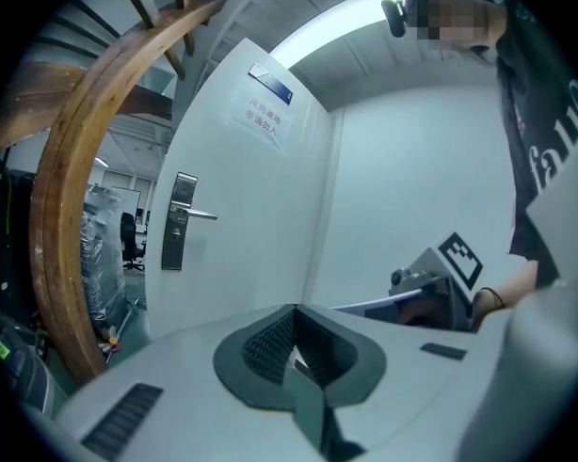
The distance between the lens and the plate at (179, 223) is 42cm.
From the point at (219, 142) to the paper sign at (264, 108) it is 31cm.
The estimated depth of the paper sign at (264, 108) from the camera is 56cm.
